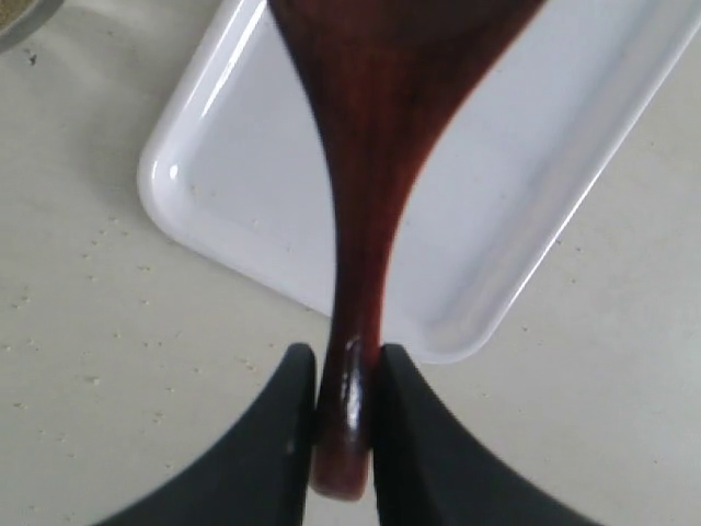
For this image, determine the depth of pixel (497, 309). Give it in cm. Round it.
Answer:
29 centimetres.
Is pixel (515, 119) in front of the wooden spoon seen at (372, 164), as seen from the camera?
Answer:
No.
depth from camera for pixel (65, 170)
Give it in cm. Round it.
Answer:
24 centimetres.
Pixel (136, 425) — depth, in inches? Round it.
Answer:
11 inches.
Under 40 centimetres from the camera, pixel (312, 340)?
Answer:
Yes.
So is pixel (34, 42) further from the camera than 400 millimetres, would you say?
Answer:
No.
